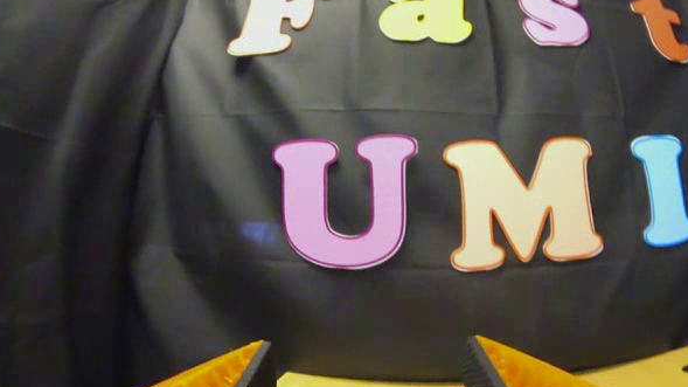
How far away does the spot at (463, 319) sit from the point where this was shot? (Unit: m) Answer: 0.716 meters
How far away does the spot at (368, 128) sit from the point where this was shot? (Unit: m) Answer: 0.761 meters
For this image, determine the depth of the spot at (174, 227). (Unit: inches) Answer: 33.0 inches
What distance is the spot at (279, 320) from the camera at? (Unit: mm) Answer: 791 millimeters
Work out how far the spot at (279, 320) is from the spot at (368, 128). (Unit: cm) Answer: 51.9 centimeters
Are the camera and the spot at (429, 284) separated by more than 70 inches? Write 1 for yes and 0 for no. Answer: 0
